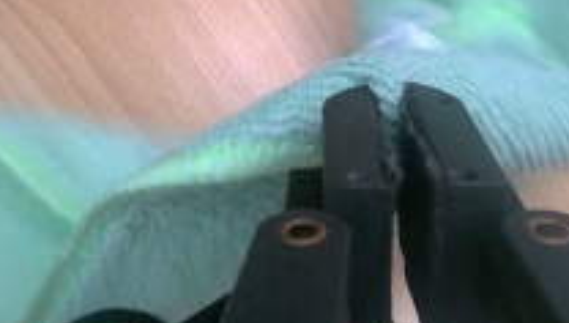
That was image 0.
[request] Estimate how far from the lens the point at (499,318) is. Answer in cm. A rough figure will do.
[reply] 7 cm
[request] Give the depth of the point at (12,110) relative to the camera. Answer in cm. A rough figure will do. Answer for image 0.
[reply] 25 cm
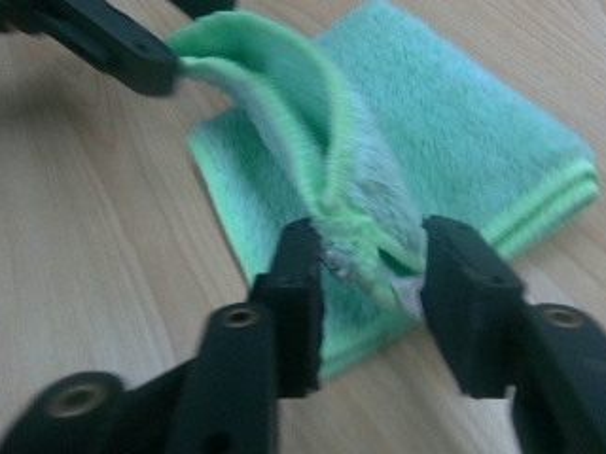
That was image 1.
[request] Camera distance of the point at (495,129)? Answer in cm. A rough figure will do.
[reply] 13 cm
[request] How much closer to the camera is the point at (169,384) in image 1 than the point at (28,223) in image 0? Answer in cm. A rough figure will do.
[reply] 17 cm
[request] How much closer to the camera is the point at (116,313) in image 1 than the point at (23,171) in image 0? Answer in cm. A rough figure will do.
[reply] 7 cm
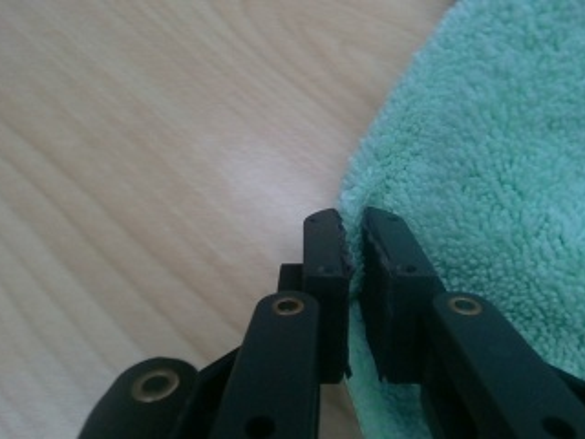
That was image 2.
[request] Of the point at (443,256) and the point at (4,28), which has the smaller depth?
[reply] the point at (443,256)
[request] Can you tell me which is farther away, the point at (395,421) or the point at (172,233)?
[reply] the point at (172,233)
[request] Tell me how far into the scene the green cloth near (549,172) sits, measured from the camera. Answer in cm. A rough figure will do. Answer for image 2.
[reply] 10 cm
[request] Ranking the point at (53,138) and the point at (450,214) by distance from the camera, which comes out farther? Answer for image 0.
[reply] the point at (53,138)
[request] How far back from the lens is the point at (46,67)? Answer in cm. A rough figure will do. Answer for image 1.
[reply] 28 cm
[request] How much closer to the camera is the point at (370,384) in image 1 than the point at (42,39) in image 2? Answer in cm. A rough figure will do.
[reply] 5 cm
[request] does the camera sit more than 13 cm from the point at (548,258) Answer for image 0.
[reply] no
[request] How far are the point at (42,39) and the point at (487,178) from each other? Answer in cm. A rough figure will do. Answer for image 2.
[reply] 20 cm
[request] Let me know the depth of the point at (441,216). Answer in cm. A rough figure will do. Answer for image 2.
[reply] 10 cm
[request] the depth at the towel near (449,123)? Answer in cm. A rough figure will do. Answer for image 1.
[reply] 14 cm
